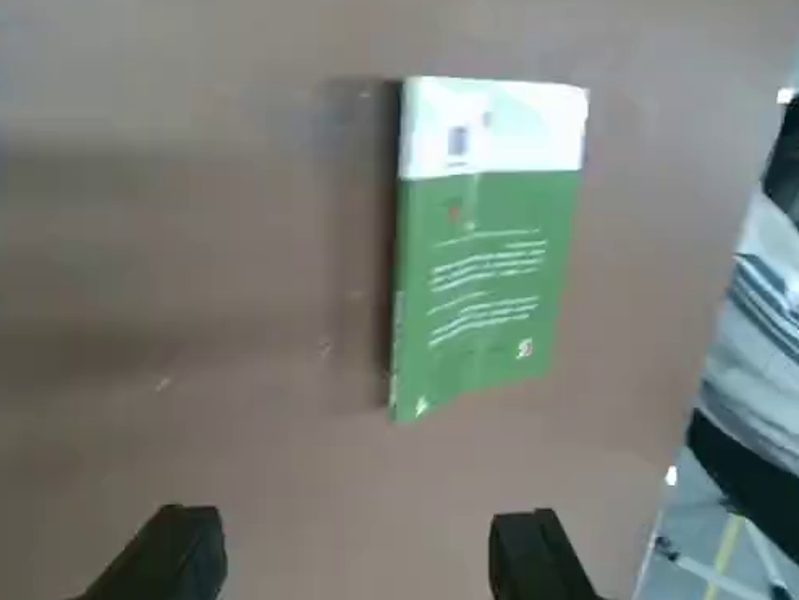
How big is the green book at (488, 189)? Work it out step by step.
True size ≈ 23.6 cm
Endpoints: (478, 387), (495, 81)
Size in pixels = sqrt((495 - 478)^2 + (387 - 81)^2) = 306 px
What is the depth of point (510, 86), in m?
0.435
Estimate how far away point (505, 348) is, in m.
0.523
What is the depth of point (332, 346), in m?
0.454
